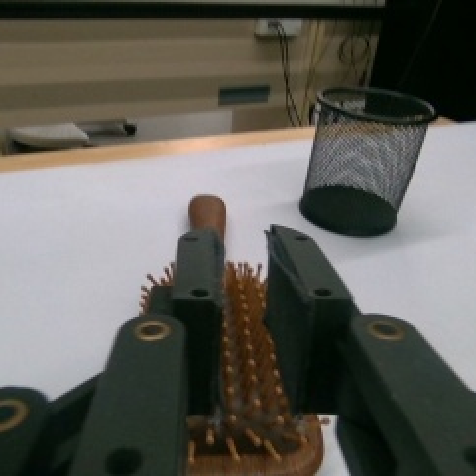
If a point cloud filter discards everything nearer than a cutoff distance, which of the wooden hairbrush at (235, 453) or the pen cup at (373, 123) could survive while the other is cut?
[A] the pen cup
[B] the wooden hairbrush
[A] the pen cup
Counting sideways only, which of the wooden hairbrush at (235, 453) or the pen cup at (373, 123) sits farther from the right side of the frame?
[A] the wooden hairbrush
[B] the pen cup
[A] the wooden hairbrush
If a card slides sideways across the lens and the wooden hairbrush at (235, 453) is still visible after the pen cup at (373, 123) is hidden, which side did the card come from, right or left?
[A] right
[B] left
[A] right
